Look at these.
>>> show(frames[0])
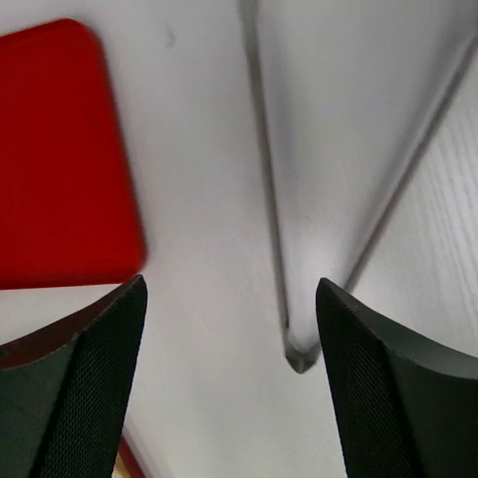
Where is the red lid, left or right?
left
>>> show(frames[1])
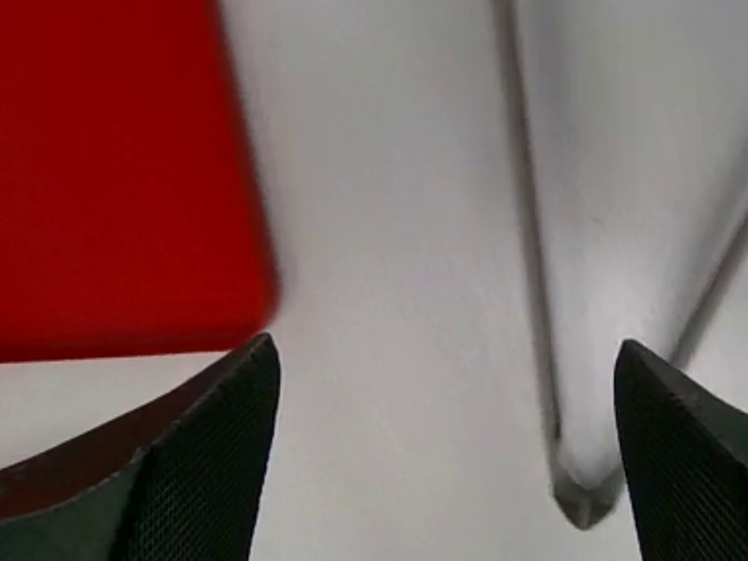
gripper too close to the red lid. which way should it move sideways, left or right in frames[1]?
right
